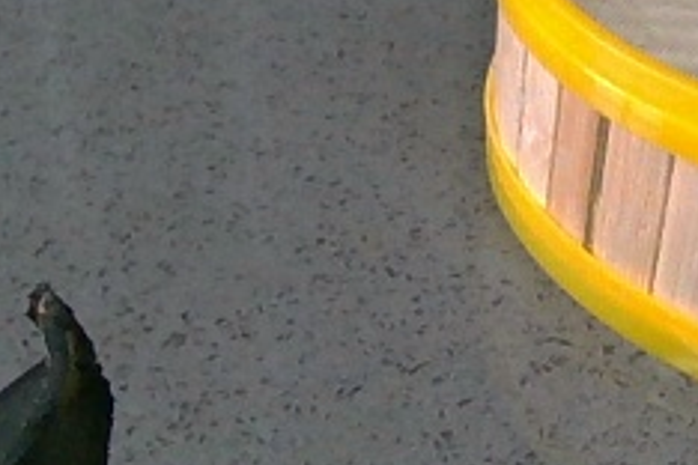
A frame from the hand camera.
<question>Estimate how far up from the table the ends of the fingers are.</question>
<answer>The tips are 10.7 centimeters up.</answer>
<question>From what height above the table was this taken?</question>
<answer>It's 17.8 centimeters up.</answer>
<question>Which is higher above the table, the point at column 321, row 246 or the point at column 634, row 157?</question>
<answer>It's the point at column 634, row 157.</answer>
